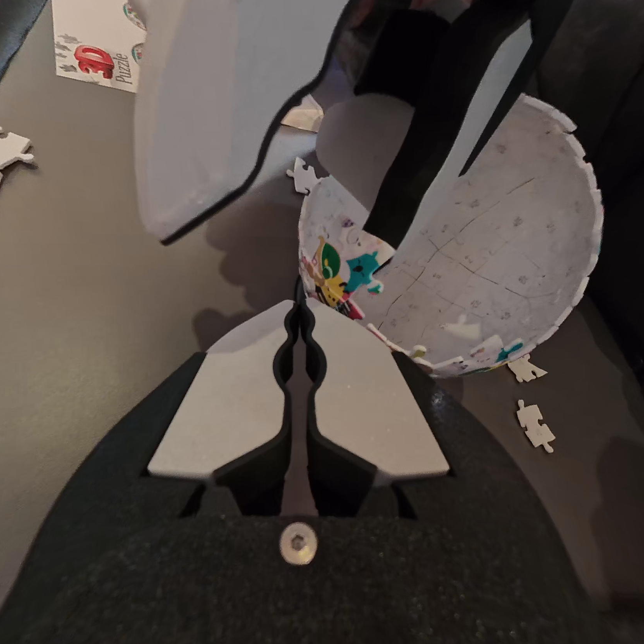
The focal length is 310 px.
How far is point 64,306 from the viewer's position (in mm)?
136

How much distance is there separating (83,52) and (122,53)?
2.7cm

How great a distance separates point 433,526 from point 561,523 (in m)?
0.234

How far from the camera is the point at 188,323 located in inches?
6.29

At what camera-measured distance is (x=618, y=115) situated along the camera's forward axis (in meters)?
0.282

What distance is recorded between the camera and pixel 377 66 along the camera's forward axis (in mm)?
109

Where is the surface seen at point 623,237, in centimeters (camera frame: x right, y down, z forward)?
(29.9, -8.4, 33.6)

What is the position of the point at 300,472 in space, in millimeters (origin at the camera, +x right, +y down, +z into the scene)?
(-12, 74, 153)

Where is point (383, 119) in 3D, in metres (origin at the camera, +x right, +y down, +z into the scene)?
(0.020, -0.070, 0.110)

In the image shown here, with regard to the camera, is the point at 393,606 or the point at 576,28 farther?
the point at 576,28

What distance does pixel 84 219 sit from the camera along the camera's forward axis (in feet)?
0.519

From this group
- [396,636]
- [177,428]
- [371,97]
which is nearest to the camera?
[396,636]

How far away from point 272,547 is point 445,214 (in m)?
0.177

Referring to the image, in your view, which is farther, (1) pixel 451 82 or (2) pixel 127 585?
(1) pixel 451 82

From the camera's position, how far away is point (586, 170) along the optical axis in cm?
12.9

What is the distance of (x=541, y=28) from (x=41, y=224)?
8.41 inches

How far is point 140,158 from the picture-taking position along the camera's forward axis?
5.4 centimetres

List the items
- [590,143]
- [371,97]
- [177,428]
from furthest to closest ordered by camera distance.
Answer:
[590,143] → [371,97] → [177,428]

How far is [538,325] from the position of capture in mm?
138

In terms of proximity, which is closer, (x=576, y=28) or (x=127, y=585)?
(x=127, y=585)

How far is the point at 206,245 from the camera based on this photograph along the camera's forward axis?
187 millimetres

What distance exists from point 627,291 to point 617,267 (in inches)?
1.04
